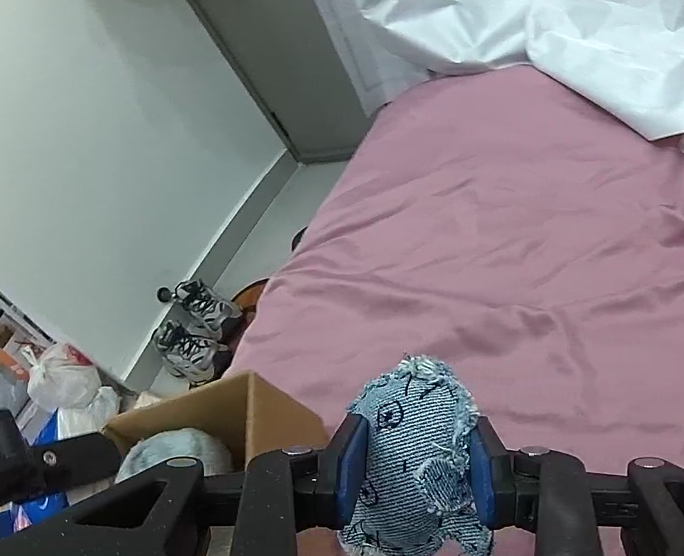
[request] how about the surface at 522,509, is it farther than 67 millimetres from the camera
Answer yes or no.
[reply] Yes
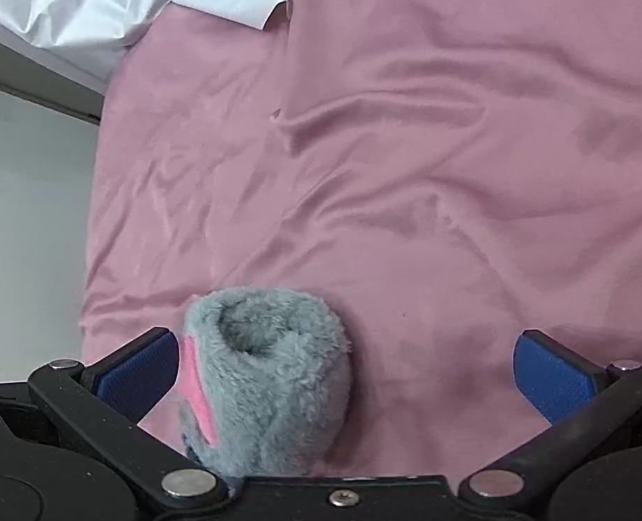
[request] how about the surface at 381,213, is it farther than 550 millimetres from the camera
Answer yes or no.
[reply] No
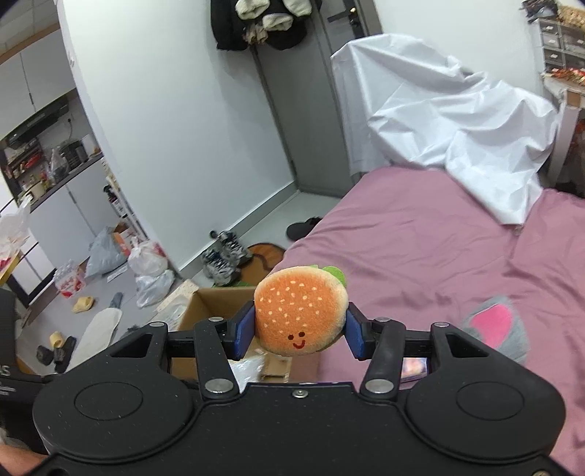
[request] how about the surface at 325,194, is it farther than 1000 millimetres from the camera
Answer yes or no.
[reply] Yes
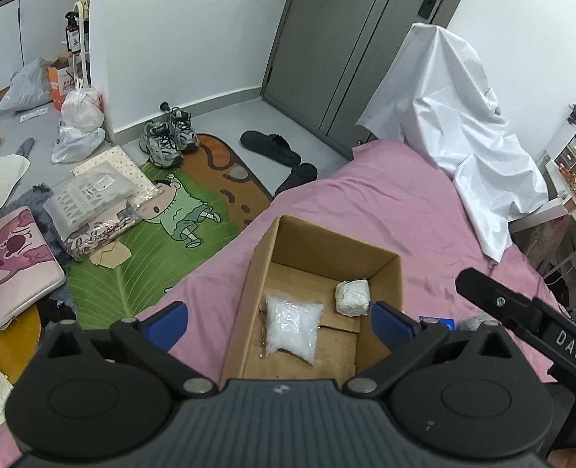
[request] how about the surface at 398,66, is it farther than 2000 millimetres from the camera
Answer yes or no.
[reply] No
